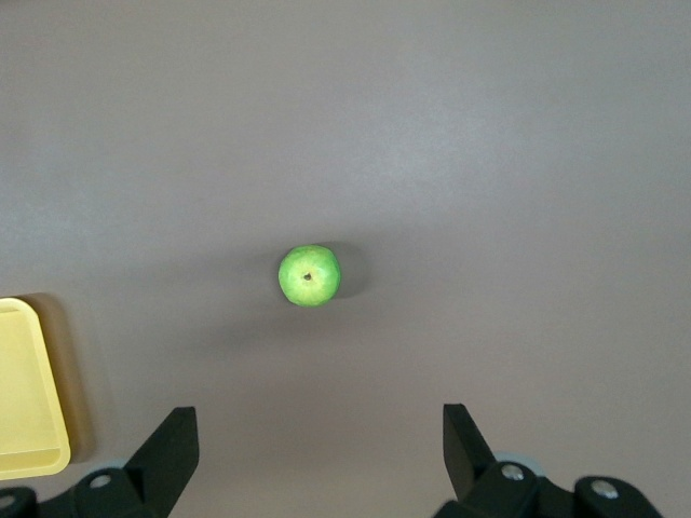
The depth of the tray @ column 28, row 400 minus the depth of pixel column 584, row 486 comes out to 0.510m.
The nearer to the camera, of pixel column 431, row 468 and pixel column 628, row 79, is pixel column 628, row 79.
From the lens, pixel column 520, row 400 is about 0.585m away.
